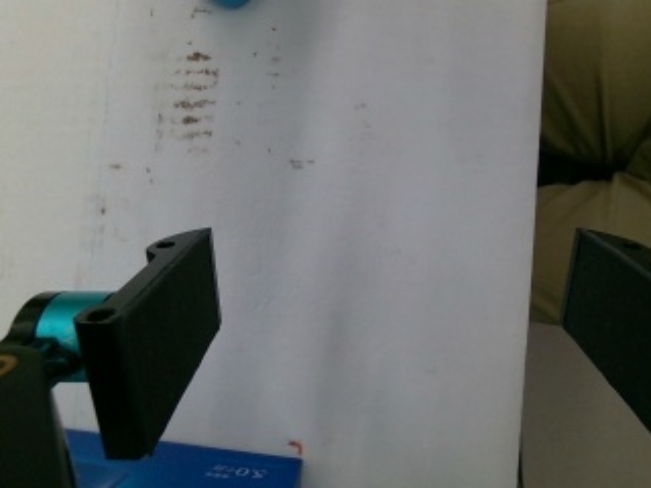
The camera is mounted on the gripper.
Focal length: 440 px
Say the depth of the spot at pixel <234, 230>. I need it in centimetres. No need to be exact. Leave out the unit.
30
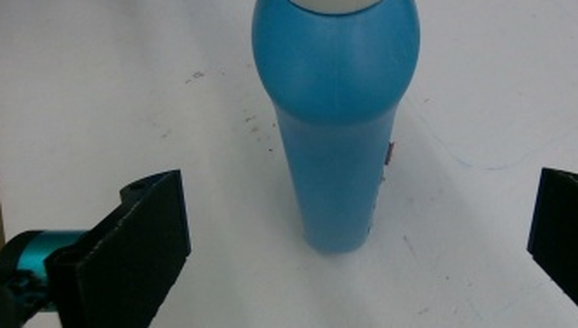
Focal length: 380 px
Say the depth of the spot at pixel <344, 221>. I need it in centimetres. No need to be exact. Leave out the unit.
18
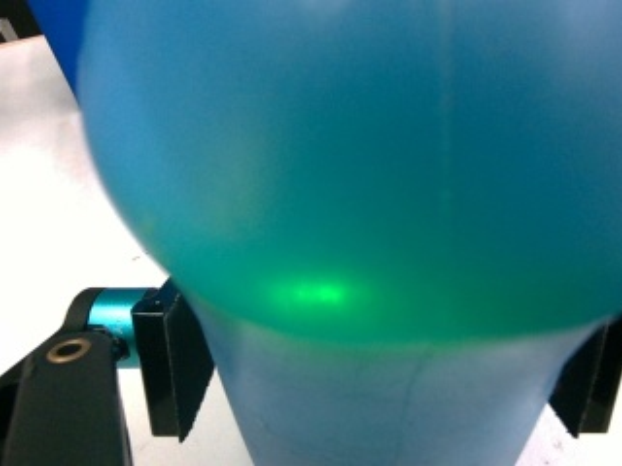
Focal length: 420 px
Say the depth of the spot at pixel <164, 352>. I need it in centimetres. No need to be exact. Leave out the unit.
8
